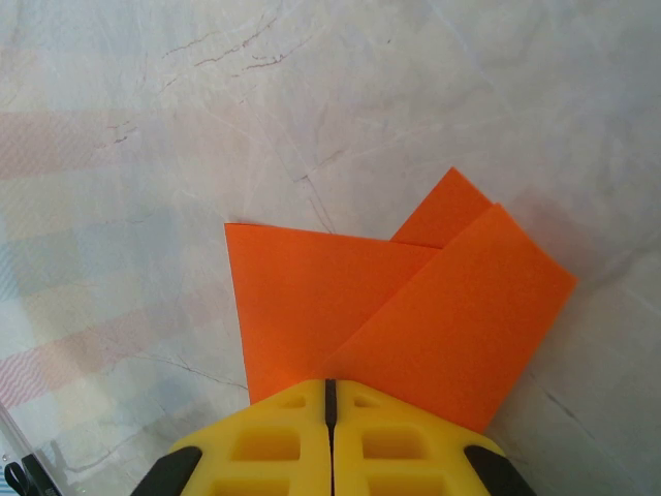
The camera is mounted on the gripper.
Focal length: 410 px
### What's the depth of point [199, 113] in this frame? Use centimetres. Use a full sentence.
Relative to the camera, point [199, 113] sits at a depth of 10.1 centimetres.

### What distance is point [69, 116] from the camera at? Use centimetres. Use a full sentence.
Relative to the camera, point [69, 116] sits at a depth of 15.2 centimetres.

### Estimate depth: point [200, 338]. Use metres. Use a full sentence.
Seen from the camera, point [200, 338] lies at a depth of 0.130 metres.

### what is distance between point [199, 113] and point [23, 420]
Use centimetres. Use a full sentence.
The direct distance between point [199, 113] and point [23, 420] works out to 48.4 centimetres.

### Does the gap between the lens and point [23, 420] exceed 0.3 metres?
yes

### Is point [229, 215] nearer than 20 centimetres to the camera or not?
yes

